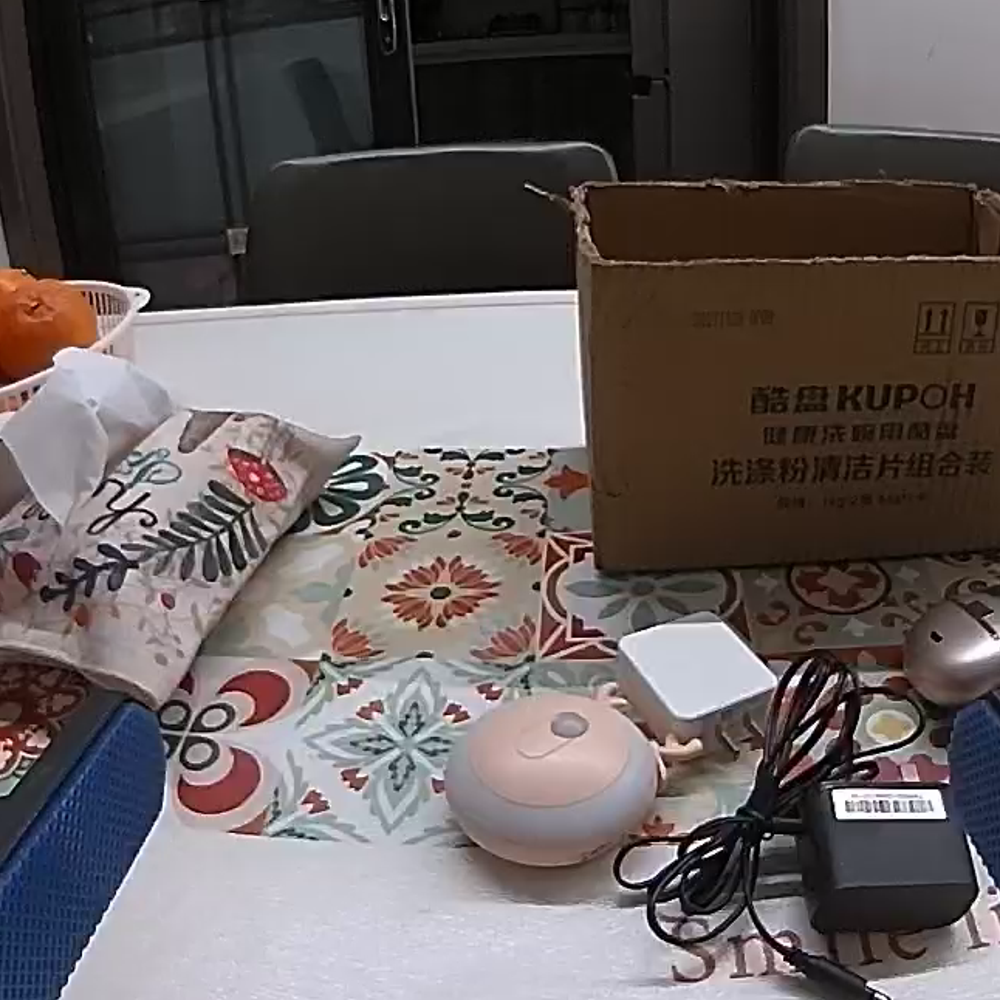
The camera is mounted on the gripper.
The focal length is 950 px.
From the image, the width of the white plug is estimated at 60 millimeters.
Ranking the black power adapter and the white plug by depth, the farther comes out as the white plug.
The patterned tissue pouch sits 363 millimeters from the camera.
